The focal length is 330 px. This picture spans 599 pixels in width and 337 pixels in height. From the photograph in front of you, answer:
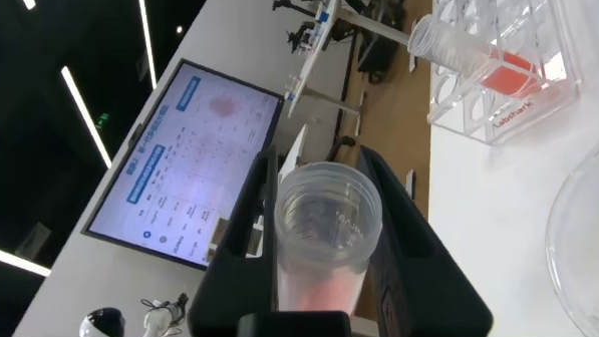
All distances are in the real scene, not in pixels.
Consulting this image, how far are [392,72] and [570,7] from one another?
8.852ft

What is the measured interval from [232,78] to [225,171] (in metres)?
1.11

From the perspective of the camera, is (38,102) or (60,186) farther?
(60,186)

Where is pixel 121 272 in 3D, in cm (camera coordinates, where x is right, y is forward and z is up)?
(-154.9, 276.0, -90.6)

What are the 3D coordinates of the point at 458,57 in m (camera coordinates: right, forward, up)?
(0.123, 0.254, 0.086)

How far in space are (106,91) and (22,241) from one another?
2.36m

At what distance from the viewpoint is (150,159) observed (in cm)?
299.3

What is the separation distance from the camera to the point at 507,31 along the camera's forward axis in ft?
1.07

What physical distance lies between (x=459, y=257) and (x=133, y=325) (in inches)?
119.57

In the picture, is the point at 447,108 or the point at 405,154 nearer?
the point at 447,108

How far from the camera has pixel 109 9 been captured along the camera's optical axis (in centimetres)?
438.1

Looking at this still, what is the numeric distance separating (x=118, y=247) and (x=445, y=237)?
3.13 metres

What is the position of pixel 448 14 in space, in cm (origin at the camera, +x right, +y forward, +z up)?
(18.0, 39.3, 18.5)

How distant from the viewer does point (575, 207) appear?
0.723ft

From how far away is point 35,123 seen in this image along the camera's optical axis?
154.18 inches

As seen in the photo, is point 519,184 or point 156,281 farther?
point 156,281

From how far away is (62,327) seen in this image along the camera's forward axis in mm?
2515

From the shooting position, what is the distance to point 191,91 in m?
3.39

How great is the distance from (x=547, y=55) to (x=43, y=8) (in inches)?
191.26

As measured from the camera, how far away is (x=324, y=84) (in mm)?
4259

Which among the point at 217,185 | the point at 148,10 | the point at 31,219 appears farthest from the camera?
the point at 148,10

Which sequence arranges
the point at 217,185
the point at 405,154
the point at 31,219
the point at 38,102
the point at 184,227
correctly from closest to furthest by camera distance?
1. the point at 405,154
2. the point at 184,227
3. the point at 217,185
4. the point at 38,102
5. the point at 31,219

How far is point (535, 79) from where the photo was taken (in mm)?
258
